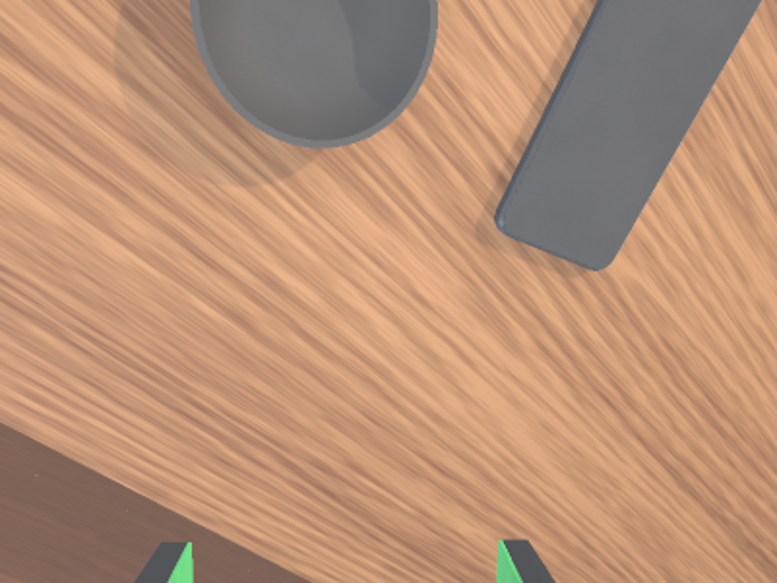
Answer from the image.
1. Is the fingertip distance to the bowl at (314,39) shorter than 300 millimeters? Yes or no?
yes
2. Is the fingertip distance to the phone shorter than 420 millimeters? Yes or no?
yes
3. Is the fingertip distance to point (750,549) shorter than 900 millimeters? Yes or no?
yes
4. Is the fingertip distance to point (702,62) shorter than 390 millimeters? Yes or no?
yes
